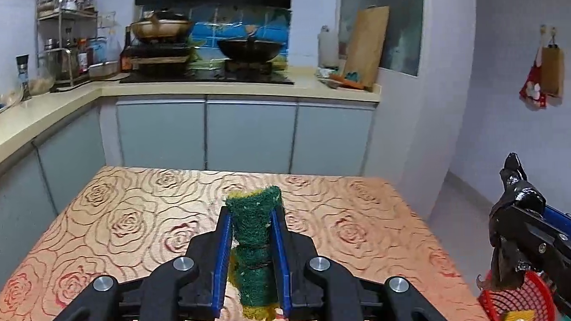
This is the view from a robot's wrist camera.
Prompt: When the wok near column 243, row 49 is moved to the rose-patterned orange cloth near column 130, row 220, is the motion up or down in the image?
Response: down

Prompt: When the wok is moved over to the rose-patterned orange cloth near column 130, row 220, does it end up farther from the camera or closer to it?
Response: closer

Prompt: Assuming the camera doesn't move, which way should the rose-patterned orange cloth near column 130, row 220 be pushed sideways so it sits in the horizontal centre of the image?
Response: right

